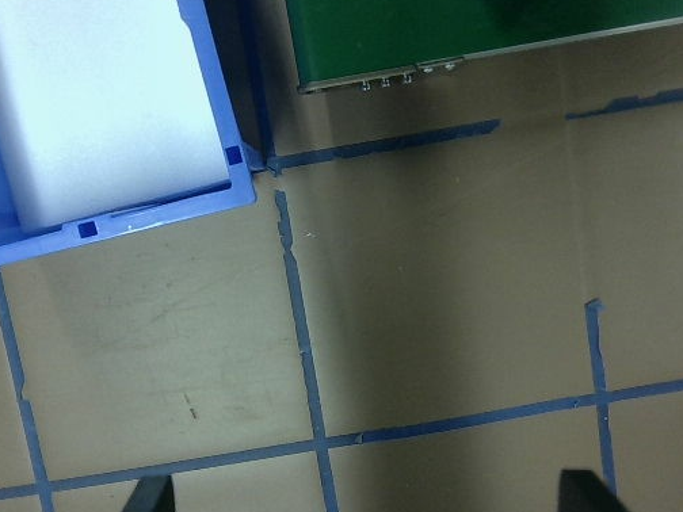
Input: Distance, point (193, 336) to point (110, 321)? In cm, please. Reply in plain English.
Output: Roughly 6.9 cm.
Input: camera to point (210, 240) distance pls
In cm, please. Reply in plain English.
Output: Maybe 50.5 cm.
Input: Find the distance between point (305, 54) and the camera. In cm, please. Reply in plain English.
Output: Around 42.0 cm.
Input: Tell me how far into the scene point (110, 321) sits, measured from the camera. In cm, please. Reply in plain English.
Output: Roughly 51.0 cm from the viewpoint.
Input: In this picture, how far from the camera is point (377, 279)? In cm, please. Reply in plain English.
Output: It's roughly 51.5 cm from the lens.
